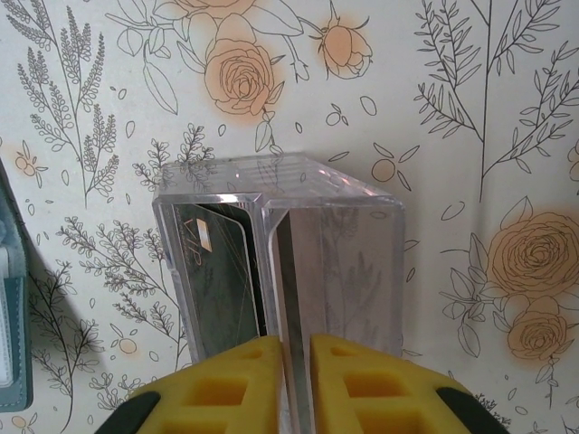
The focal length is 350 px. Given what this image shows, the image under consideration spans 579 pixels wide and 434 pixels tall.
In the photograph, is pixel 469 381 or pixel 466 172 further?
pixel 469 381

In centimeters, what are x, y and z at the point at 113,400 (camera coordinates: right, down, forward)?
(-9.6, 9.9, 18.8)

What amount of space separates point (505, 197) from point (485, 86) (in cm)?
4.5

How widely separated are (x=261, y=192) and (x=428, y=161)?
0.075 metres

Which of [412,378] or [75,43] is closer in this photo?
[412,378]

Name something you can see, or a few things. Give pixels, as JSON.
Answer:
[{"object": "dark grey credit card", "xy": [222, 272]}, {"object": "thin pale credit card", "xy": [298, 272]}]

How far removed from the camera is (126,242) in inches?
6.15

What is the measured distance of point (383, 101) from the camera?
0.131m

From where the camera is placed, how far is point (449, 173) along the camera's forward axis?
139 mm

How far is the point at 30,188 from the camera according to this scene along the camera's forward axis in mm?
150

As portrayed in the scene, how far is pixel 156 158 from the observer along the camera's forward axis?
0.143 meters

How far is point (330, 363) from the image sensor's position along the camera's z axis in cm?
7.3

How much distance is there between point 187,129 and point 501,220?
0.132 m

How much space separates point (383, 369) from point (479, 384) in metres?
0.136

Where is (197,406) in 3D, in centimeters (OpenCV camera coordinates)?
(-1.6, 3.2, 6.0)

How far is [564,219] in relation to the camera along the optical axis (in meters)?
0.143

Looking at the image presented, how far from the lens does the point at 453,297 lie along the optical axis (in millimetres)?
157

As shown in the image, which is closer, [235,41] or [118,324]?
[235,41]
